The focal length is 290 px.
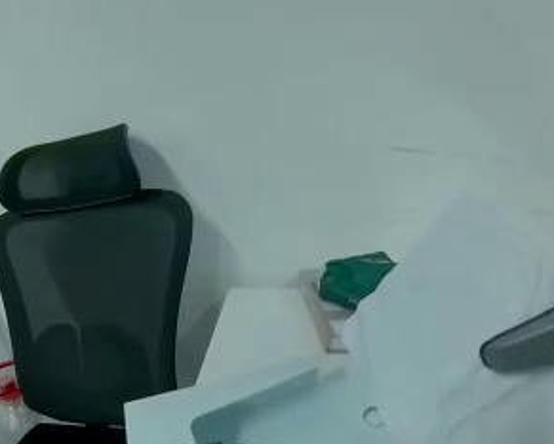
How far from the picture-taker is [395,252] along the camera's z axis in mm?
686

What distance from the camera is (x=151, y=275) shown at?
0.553 m

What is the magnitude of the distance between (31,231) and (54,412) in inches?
19.39

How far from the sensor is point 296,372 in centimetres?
29.4

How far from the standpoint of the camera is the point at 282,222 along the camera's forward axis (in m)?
0.666

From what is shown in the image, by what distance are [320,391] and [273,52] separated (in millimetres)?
635

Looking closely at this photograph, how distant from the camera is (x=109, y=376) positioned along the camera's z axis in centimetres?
52.4

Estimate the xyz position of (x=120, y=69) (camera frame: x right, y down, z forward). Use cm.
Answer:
(-33.2, -36.4, 58.8)

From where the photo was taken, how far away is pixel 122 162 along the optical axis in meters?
0.537

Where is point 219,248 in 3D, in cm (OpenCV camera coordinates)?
(-13.5, 6.1, 67.6)

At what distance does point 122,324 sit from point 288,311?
36.4 cm

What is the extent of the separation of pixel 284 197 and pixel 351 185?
148mm

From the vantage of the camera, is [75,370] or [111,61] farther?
[111,61]

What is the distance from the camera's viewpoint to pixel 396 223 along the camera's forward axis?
26.53 inches

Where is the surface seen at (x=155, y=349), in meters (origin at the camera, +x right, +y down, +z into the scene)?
(-0.263, 0.272, 0.542)

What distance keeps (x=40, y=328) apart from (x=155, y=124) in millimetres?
557

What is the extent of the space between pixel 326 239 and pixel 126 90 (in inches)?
22.30

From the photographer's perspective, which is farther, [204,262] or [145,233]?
[204,262]

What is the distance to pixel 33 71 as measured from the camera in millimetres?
569

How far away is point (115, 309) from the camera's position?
54.1cm

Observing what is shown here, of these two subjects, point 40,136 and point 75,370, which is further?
point 40,136
